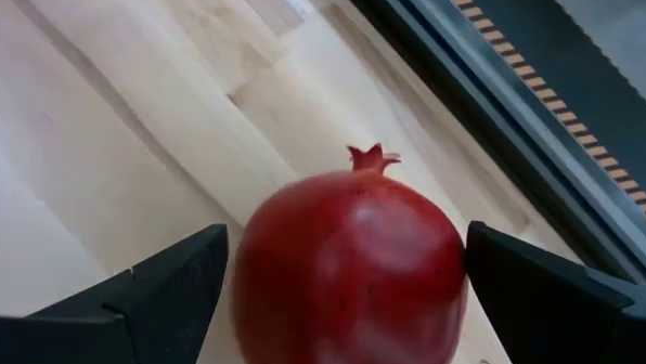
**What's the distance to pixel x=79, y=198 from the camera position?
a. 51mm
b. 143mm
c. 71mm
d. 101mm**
b

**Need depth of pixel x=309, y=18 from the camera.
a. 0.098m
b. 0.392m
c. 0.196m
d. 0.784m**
c

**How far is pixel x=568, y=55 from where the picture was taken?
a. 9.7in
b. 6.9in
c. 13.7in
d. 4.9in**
a

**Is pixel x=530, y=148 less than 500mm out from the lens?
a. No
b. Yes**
b

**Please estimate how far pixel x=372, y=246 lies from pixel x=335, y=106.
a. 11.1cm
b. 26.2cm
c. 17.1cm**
a

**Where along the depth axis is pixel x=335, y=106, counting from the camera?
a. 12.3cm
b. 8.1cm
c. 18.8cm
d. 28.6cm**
c

